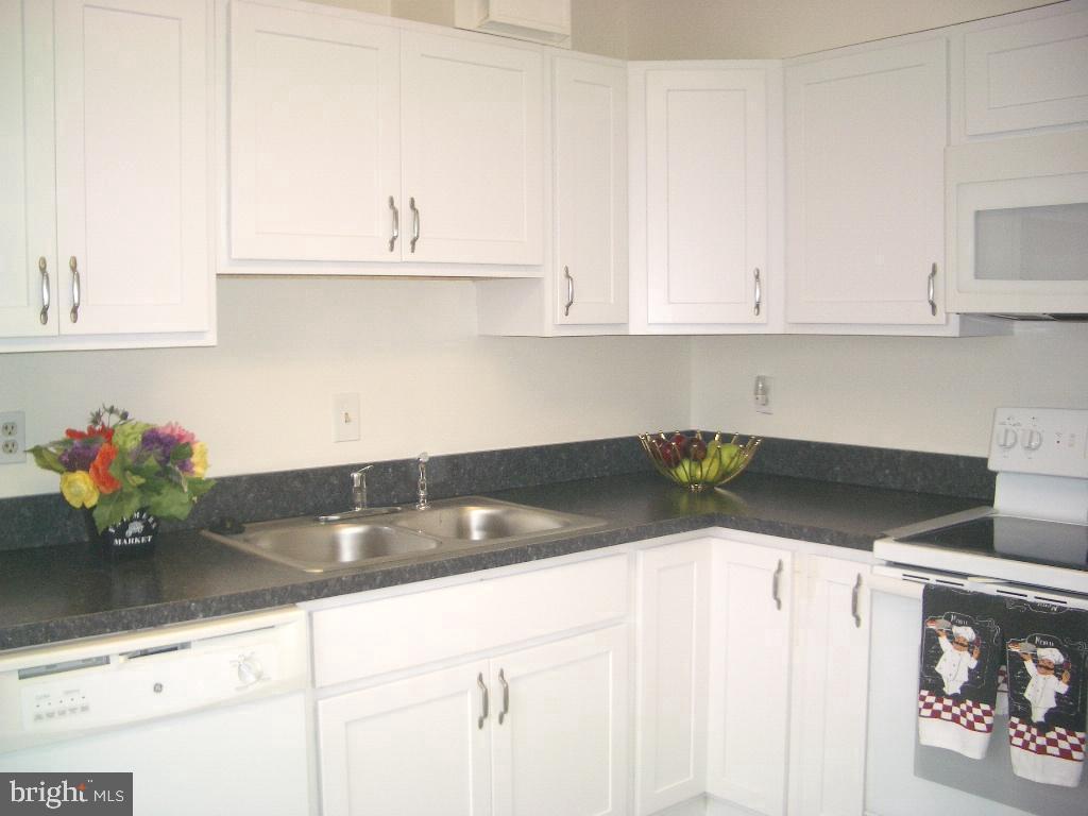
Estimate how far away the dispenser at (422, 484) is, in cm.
294.6
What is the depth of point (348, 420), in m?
2.890
